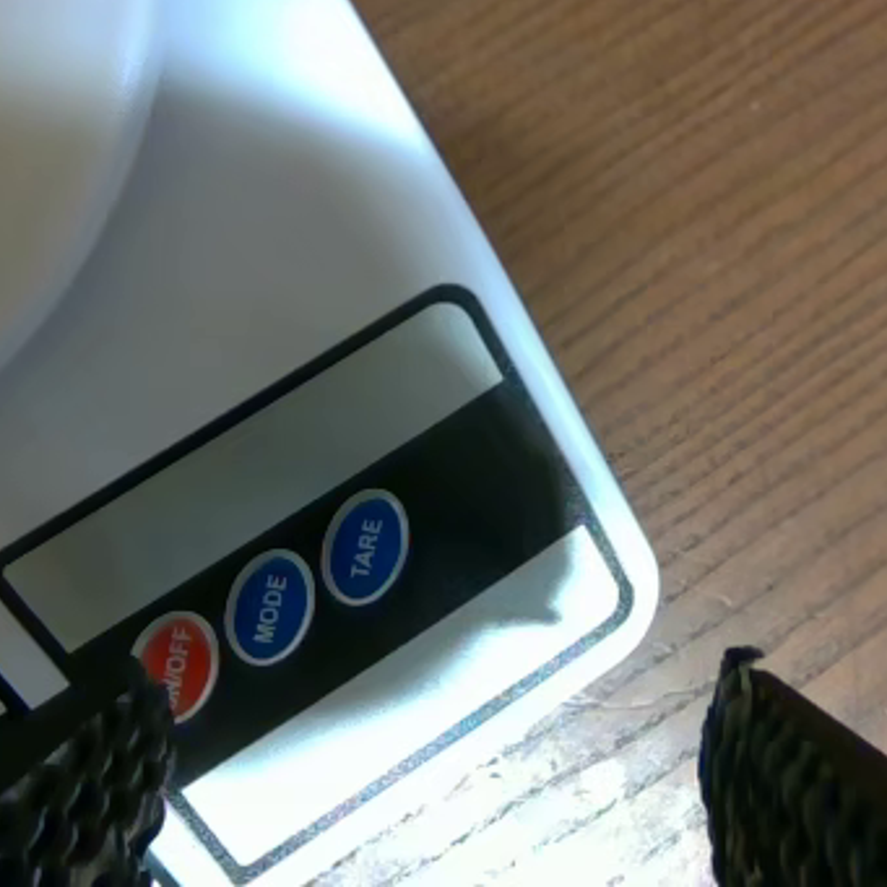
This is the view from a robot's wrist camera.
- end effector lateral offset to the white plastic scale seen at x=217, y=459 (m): 0.027 to the left
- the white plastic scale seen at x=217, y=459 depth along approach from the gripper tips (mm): 20
